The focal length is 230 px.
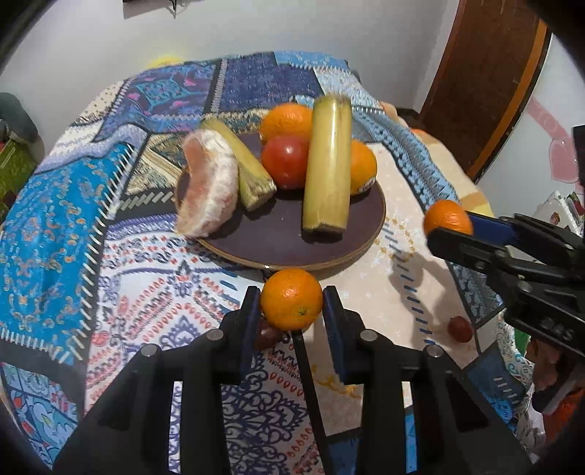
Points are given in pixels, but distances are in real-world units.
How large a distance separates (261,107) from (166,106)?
0.532ft

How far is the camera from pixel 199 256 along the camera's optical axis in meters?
0.16

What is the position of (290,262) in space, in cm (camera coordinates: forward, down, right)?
(14.5, 1.7, -0.2)

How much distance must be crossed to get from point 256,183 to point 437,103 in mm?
2141

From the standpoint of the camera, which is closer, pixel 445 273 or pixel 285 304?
pixel 285 304

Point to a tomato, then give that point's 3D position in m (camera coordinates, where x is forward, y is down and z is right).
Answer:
(285, 160), at (0.172, -0.059, -0.006)

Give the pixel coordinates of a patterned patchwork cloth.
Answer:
(73,204)

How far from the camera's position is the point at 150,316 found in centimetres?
12.9

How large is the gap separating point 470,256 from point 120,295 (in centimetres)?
23.7

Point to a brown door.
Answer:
(486, 80)

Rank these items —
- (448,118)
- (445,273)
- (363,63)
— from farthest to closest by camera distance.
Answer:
1. (448,118)
2. (363,63)
3. (445,273)

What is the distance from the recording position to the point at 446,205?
0.12 m

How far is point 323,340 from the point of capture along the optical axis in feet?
0.46

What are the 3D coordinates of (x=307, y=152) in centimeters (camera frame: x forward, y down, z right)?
(17.5, -6.8, 1.2)

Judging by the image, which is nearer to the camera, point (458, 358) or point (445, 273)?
point (458, 358)

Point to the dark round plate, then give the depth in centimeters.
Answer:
(277,239), 17.3 centimeters

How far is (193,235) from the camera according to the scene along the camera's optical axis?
0.14m

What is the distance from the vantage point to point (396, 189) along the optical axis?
23.5 centimetres

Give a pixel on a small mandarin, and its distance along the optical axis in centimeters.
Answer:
(291,299), 10.7 centimeters

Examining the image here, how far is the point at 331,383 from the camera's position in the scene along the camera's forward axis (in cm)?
12.1

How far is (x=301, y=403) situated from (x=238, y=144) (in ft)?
0.67

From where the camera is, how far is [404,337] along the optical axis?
0.14 metres

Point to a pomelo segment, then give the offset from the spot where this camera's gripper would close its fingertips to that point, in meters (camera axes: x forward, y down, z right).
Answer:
(208, 186), offset (0.009, -0.067, -0.056)
